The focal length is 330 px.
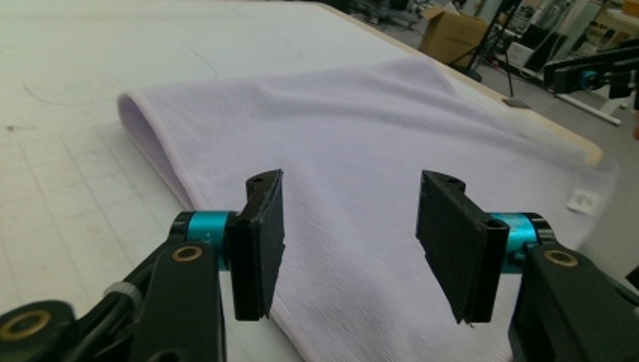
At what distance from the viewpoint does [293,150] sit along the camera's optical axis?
250mm

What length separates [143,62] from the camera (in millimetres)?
298

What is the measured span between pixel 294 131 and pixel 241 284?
0.206 m

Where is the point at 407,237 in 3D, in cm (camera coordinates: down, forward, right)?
(3.7, 20.9, 5.7)

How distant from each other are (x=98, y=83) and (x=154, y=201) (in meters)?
0.140

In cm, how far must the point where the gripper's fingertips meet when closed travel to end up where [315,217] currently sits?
9.2

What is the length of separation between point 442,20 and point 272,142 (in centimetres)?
277.9

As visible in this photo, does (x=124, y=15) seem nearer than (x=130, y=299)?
No

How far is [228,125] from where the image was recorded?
25.1 cm

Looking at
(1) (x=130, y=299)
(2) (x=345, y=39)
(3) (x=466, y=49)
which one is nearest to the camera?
(1) (x=130, y=299)

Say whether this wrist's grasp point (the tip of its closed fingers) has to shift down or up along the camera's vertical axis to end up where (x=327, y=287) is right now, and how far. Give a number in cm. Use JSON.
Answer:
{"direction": "down", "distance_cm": 4.8}

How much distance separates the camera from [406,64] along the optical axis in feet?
1.374

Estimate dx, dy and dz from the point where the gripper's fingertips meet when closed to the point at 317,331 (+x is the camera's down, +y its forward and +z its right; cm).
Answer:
(6.2, 3.5, -1.1)

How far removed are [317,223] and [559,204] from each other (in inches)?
9.24

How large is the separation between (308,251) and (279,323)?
45 millimetres

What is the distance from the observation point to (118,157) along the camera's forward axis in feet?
0.660

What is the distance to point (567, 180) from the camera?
0.329m

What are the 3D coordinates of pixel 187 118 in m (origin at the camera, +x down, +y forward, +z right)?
(-0.043, 0.229, -0.092)

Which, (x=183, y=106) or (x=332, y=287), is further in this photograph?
(x=183, y=106)

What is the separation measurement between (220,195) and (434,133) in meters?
0.230

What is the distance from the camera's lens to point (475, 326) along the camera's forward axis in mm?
169

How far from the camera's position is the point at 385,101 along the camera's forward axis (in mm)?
348

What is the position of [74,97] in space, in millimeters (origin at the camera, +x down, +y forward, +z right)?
(-60, 236, -178)

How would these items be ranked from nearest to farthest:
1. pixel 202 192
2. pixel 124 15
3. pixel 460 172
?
pixel 202 192
pixel 460 172
pixel 124 15

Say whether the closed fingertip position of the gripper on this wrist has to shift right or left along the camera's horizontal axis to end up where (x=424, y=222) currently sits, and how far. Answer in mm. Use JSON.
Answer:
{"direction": "right", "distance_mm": 23}

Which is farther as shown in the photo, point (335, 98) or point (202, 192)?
point (335, 98)

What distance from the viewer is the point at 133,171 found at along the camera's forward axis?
19.6 cm
